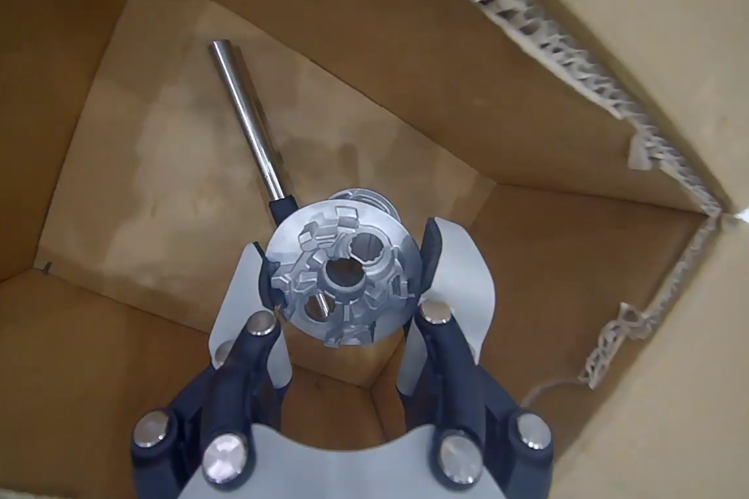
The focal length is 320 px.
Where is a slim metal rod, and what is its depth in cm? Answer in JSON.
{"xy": [223, 51], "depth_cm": 20.0}
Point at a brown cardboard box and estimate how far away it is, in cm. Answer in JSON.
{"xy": [95, 247], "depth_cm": 22.3}
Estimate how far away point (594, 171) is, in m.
0.16
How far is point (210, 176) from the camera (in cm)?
22.9
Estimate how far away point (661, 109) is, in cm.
10.3
